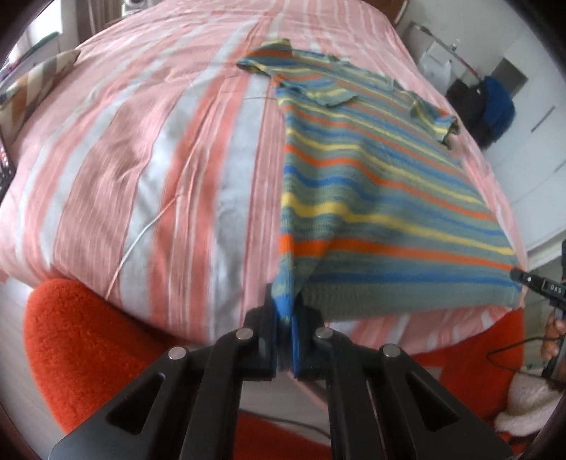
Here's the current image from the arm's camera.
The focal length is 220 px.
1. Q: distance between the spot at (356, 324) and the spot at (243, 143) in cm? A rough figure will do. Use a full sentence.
The actual distance between the spot at (356, 324) and the spot at (243, 143) is close to 20 centimetres.
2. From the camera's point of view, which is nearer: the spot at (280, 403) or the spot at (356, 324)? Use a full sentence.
Of the spot at (280, 403) and the spot at (356, 324), the one in front from the camera's view is the spot at (356, 324).
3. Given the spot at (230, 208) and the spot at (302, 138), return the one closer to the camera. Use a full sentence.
Looking at the spot at (230, 208) and the spot at (302, 138), the camera sits closer to the spot at (230, 208).
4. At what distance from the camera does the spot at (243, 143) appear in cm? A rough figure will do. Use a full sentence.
From where the picture was taken, the spot at (243, 143) is about 19 centimetres away.
